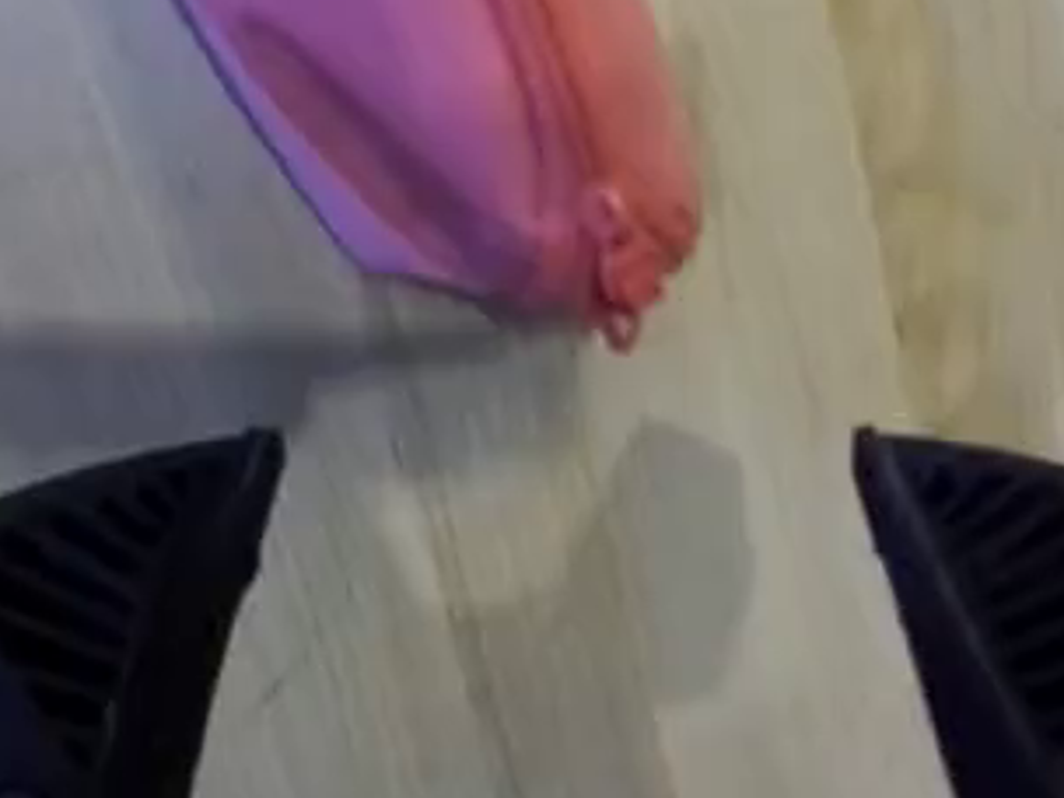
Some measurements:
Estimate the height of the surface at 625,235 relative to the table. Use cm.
~8.1cm
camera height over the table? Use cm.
~29.3cm
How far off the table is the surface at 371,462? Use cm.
~0.0cm
